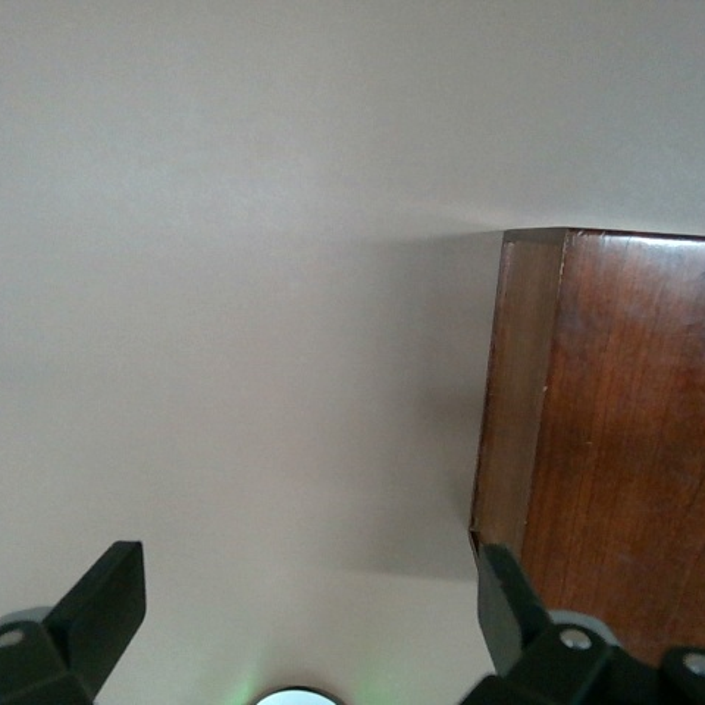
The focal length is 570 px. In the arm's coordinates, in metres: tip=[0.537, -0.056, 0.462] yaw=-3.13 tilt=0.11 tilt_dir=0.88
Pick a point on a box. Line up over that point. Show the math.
Box: pixel (649, 470)
Spot straight below the gripper: (367, 342)
Offset right in the image ≈ 0.214 m
Offset up in the image ≈ -0.067 m
Image right, in the arm's axes = (cos(yaw), sin(yaw)) = (cos(-3.13), sin(-3.13)) = (-1.000, -0.012)
Image up, in the arm's axes = (-sin(yaw), cos(yaw)) = (0.012, -1.000)
Move = offset right · image right + offset up · image up = 0.214 · (-1.000, -0.012) + (-0.067) · (0.012, -1.000) = (-0.215, 0.064) m
Target = tip + move = (0.537, -0.056) + (-0.215, 0.064) = (0.322, 0.008) m
Distance to move = √((-0.215)² + 0.064²) = 0.224 m
Lined up already (within 0.02 m)? 0.224 ≥ 0.02, so no
